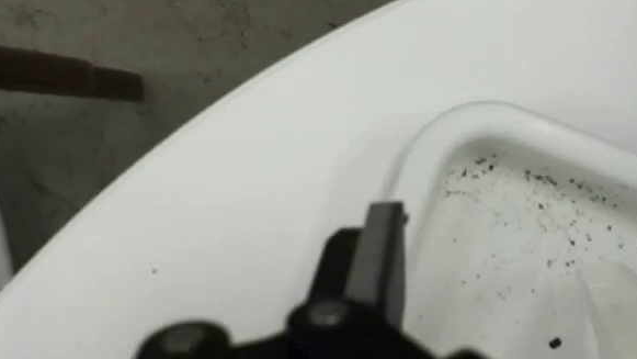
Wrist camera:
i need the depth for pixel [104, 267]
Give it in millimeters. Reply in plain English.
In camera coordinates, pixel [104, 267] has a depth of 335 millimeters.

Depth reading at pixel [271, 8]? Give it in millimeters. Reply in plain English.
Measured from the camera, pixel [271, 8] is 1138 millimeters away.

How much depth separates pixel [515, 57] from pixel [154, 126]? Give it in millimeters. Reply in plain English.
Pixel [154, 126] sits deeper in the scene than pixel [515, 57], by 863 millimeters.

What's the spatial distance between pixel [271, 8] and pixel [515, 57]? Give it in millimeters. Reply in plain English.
distance from pixel [271, 8] to pixel [515, 57] is roughly 865 millimeters

